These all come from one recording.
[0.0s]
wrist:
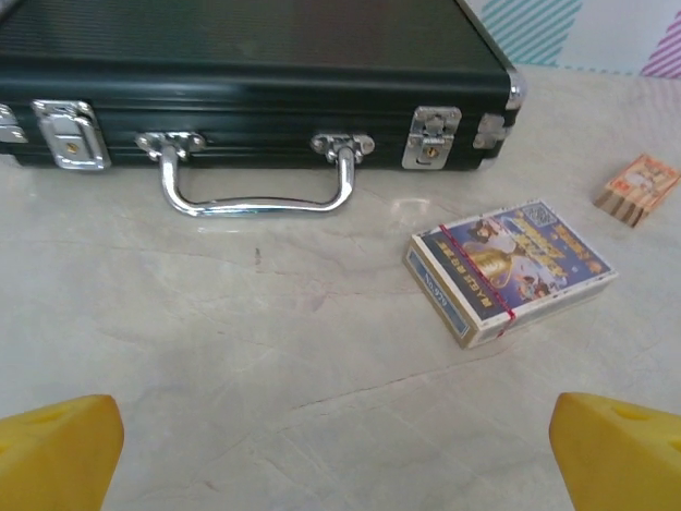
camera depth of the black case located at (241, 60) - 21.9cm
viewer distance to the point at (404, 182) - 26.9cm
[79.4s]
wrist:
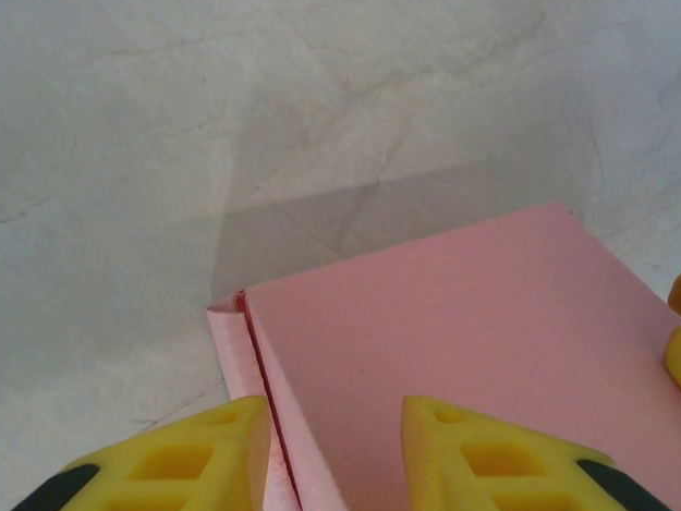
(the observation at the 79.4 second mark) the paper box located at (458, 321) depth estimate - 13.1cm
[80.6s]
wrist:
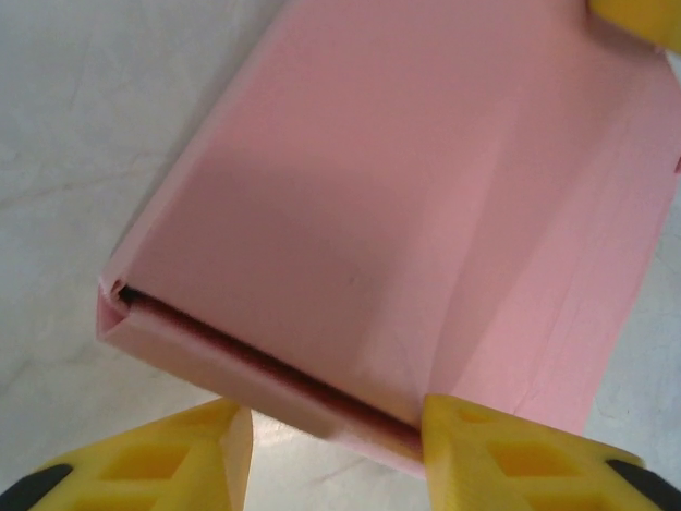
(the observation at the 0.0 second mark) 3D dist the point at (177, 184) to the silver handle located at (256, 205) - 4.4cm
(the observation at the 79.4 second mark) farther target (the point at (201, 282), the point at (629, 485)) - The point at (201, 282)
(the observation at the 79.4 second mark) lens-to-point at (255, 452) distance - 7.7cm
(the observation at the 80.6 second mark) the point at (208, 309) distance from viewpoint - 7.7cm
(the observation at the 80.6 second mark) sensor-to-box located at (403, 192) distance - 10.2cm
